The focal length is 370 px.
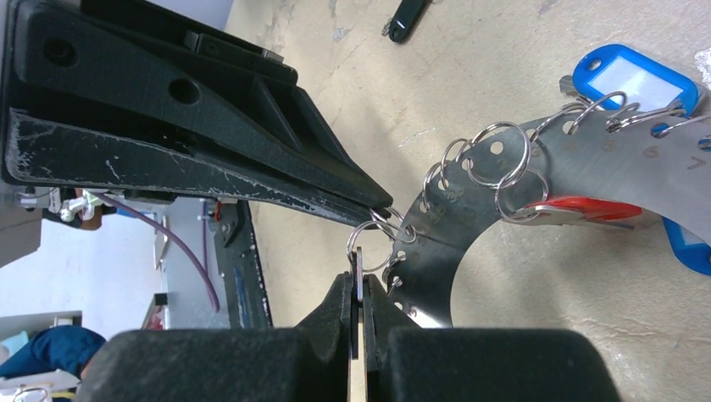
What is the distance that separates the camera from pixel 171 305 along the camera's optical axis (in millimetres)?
799

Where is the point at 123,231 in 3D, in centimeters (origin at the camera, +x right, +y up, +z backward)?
(-173.0, -22.8, -275.2)

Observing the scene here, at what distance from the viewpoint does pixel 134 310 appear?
98.30 inches

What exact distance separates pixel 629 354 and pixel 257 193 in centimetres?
15.4

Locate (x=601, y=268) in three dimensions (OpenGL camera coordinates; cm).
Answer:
(10.1, -2.8, -14.7)

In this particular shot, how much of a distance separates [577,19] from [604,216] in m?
0.097

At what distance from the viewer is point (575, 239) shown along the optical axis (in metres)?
0.156

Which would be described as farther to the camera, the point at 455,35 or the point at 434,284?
the point at 455,35

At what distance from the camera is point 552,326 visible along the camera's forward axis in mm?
162

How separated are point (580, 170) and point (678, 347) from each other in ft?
0.252

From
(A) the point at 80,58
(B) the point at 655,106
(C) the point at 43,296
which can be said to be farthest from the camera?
(C) the point at 43,296

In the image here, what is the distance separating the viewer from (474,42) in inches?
8.09

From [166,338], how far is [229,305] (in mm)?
504

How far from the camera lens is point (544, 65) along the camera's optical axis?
0.565 ft

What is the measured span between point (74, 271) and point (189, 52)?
300.0 cm

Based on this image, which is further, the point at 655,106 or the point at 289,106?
the point at 289,106

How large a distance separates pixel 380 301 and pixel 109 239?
123.52 inches

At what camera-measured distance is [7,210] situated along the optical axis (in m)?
1.132

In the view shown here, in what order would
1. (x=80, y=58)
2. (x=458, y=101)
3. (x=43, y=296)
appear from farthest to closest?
1. (x=43, y=296)
2. (x=458, y=101)
3. (x=80, y=58)

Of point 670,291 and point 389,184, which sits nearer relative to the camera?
point 670,291

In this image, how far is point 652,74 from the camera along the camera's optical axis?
0.133 metres

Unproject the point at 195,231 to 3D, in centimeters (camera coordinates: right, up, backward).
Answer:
(-28.9, -5.5, -66.7)

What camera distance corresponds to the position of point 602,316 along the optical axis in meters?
0.146
